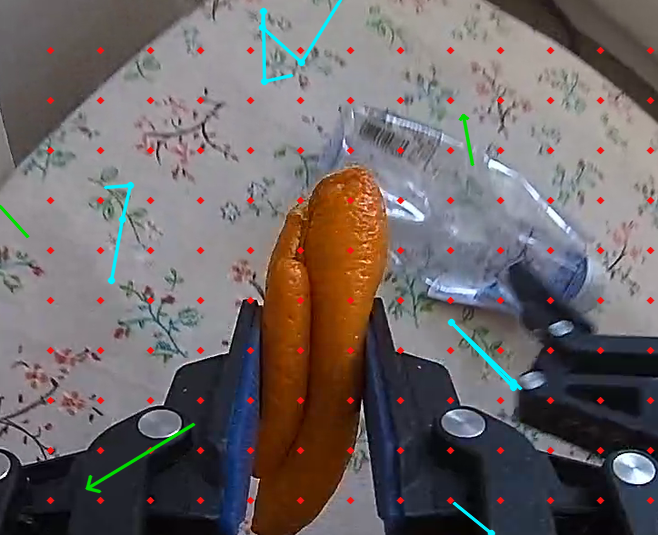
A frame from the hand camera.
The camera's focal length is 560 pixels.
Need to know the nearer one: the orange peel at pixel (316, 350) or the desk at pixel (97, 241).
The orange peel.
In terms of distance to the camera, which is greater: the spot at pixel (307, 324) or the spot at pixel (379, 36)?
The spot at pixel (379, 36).
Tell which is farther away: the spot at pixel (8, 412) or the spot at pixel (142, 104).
The spot at pixel (142, 104).
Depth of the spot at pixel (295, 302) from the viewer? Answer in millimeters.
109mm.
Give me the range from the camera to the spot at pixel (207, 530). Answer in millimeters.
68mm.
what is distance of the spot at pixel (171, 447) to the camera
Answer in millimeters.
75mm.
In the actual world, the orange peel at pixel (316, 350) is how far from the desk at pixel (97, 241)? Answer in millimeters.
179mm.
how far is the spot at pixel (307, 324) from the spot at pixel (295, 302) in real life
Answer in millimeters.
5mm.
